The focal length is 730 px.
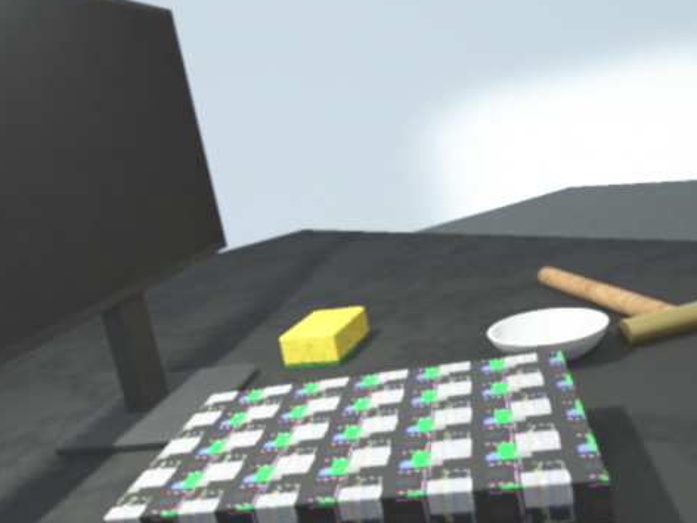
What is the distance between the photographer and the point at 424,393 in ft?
1.846

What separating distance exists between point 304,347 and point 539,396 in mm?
387

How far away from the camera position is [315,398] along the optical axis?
59.8 cm

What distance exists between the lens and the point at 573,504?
1.314ft

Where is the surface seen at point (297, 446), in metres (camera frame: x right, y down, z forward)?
(-0.036, 0.130, 0.508)

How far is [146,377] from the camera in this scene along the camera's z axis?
0.799 m

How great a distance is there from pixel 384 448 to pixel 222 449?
0.414 feet

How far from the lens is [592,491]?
0.397 meters

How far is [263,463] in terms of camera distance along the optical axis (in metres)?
0.491

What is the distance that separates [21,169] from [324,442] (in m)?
0.369

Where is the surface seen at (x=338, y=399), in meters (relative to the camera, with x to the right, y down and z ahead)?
(-0.008, 0.111, 0.585)

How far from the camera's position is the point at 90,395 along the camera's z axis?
0.931 metres

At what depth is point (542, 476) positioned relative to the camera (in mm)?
409
